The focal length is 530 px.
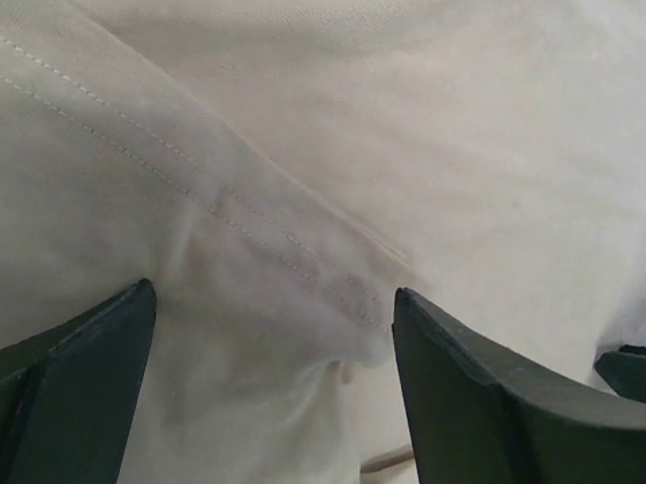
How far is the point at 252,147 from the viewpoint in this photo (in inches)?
6.25

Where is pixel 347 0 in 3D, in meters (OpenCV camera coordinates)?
(0.008, -0.078, 0.170)

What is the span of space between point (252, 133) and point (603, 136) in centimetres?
19.4

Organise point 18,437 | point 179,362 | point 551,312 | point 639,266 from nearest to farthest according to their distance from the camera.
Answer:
1. point 18,437
2. point 179,362
3. point 551,312
4. point 639,266

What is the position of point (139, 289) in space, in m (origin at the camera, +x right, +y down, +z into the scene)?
(-0.049, 0.013, 0.137)

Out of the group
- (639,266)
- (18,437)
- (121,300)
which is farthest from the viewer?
(639,266)

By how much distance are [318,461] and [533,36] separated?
0.631 ft

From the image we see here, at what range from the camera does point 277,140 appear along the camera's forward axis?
165 millimetres

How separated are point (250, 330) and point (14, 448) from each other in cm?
9.5

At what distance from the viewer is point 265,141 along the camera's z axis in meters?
0.163

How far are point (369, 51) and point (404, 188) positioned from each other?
0.051m

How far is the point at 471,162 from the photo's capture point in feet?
0.713

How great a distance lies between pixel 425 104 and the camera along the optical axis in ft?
0.647

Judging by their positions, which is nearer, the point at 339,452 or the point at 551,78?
the point at 339,452

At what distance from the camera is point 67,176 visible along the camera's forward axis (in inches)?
5.13

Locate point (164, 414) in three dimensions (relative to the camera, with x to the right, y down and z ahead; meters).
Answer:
(-0.049, 0.053, 0.160)

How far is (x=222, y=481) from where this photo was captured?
177 millimetres

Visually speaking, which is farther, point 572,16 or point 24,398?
point 572,16

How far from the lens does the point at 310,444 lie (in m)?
0.192

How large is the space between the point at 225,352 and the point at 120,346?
0.048 m

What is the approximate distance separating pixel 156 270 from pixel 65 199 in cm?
3.2

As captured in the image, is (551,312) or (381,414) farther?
(551,312)

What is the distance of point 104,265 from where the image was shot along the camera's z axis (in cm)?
13.9
